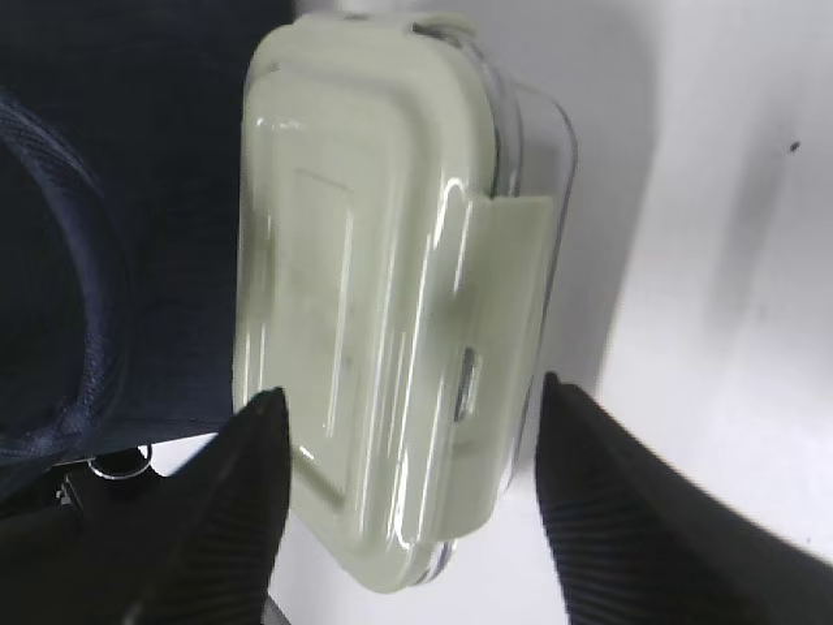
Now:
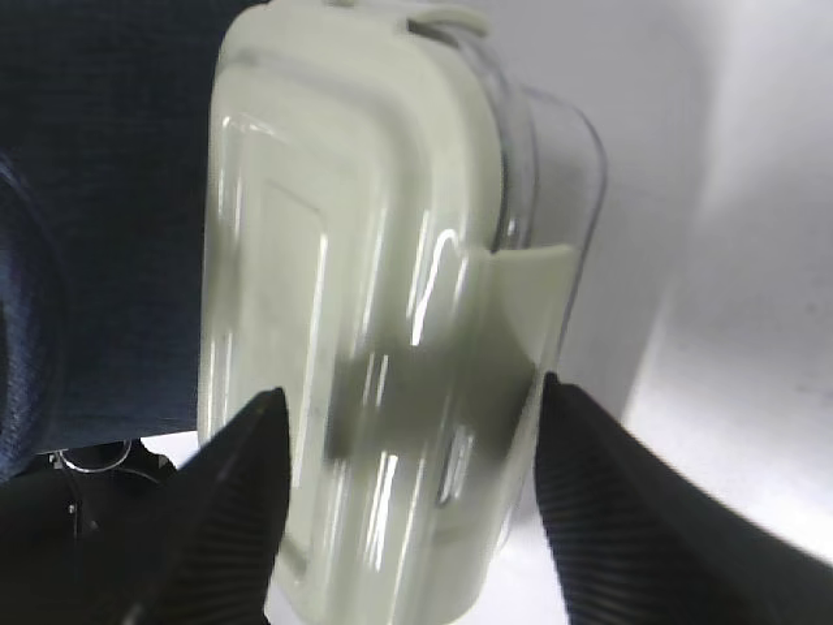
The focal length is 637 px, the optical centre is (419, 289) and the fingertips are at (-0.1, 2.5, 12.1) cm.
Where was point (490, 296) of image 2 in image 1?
[490, 234]
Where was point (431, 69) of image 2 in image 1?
[435, 59]
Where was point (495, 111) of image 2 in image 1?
[488, 90]
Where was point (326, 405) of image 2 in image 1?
[357, 352]
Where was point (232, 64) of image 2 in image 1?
[263, 76]
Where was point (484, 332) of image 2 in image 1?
[488, 265]
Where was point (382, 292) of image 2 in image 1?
[402, 246]
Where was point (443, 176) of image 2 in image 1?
[448, 142]
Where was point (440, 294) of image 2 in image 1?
[451, 238]
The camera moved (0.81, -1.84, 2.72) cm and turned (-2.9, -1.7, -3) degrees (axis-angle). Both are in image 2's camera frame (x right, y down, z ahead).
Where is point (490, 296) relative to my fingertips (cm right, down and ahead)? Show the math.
In image 1: (490, 234)
Lens distortion: small
With the camera's turn undone = (490, 234) rotated by (2.9, 1.7, 3) degrees = (513, 205)
Disparity in y = 205 - 296 = -91 px
Pixels from centre = 205 - 289 = -84 px
Depth = (focal length * move down - pixels from centre * move ahead) / disparity = (637 * (-1.84) - (-84) * 2.72) / (-91) = (-1172.08 - (-228.48)) / (-91) = -943.6 / (-91) = 10.4 cm
Right of the camera = (x - centre x) * depth / focal length = (490 - 419) * 10.4 / 637 = 1.2 cm
Down from the camera = (y - centre y) * depth / focal length = (296 - 289) * 10.4 / 637 = 0.1 cm
From the fingertips = (right, down, depth) - fingertips = (1.2, 0.1, 10.4) - (-0.1, 2.5, 12.1) = (1.3, -2.4, -1.7) cm
Between the fingers? no
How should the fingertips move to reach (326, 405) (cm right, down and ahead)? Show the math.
In image 1: (357, 352)
Lens distortion: small
With the camera's turn undone = (357, 352) rotated by (2.9, 1.7, 3) degrees = (374, 317)
Disparity in y = 317 - 405 = -88 px
Pixels from centre = 317 - 289 = 28 px
Depth = (focal length * move down - pixels from centre * move ahead) / disparity = (637 * (-1.84) - 28 * 2.72) / (-88) = (-1172.08 - 76.16) / (-88) = -1248.24 / (-88) = 14.2 cm
Right of the camera = (x - centre x) * depth / focal length = (326 - 419) * 14.2 / 637 = -2.1 cm
Down from the camera = (y - centre y) * depth / focal length = (405 - 289) * 14.2 / 637 = 2.6 cm
From the fingertips = (right, down, depth) - fingertips = (-2.1, 2.6, 14.2) - (-0.1, 2.5, 12.1) = (-2.0, 0.1, 2.1) cm
Between the fingers? no
